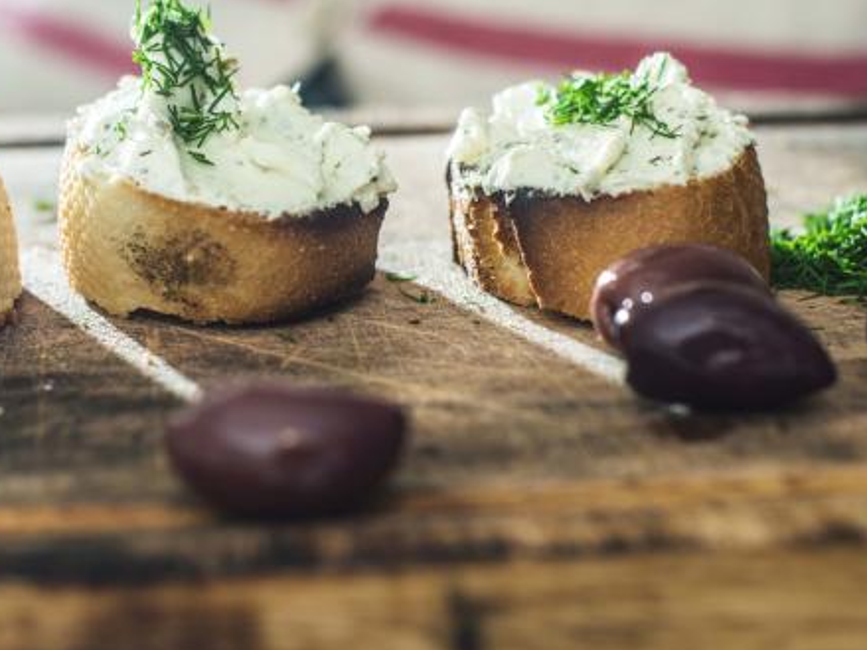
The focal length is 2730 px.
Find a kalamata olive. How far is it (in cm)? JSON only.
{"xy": [285, 449], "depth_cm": 33.3}
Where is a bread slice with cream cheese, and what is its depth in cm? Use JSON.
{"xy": [214, 190], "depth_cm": 39.7}
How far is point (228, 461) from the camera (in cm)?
33.6
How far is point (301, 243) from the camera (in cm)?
39.2
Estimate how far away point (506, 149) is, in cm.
40.6
